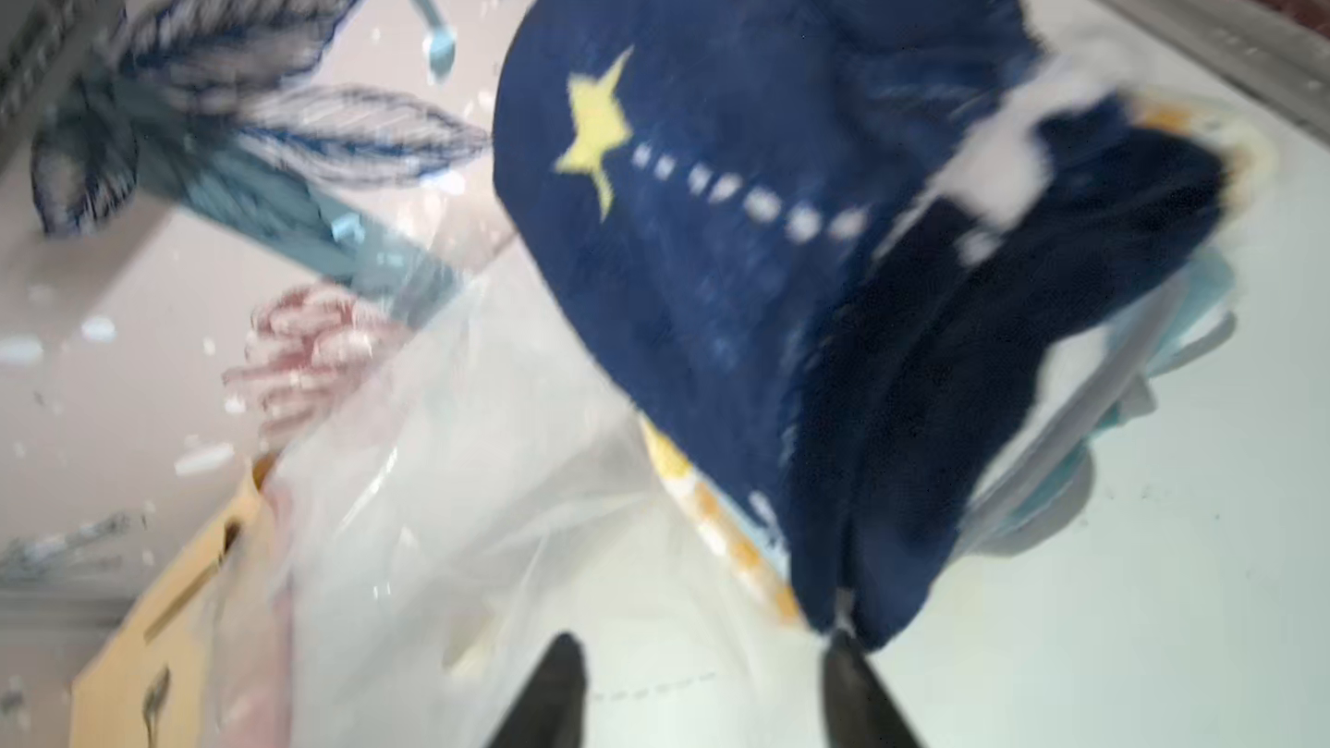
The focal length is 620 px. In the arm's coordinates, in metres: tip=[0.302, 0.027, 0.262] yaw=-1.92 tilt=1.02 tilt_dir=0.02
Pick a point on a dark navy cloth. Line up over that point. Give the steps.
Dark navy cloth: pixel (771, 41)
Going straight down, the gripper lands at: (966, 649)
Gap right in the picture ~ -0.005 m
Gap up in the picture ~ 0.186 m
Picture right, in the arm's axes = (cos(yaw), sin(yaw)) = (cos(-1.92), sin(-1.92)) = (-0.342, -0.940)
Picture up, in the arm's axes = (-sin(yaw), cos(yaw)) = (0.940, -0.342)
Move = gap right * picture right + gap up * picture up = -0.005 * (-0.342, -0.940) + 0.186 * (0.940, -0.342) = (0.177, -0.059) m
New position = tip + move = (0.302, 0.027) + (0.177, -0.059) = (0.479, -0.032) m
Distance to move = sqrt(0.177**2 + (-0.059)**2) = 0.187 m
Lined up before moving (within 0.02 m)? 0.187 >= 0.02, so no
